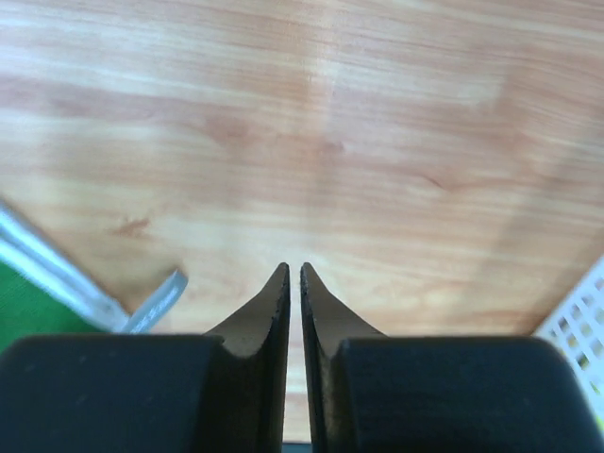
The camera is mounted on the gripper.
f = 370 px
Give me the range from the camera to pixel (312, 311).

9.5 cm.

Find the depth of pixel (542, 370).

3.2 cm.

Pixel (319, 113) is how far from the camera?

16.2 cm.

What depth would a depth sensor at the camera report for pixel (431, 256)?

20.7 cm.

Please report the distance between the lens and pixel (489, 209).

19.2 cm.

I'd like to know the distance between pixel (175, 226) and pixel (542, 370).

18.0 cm.

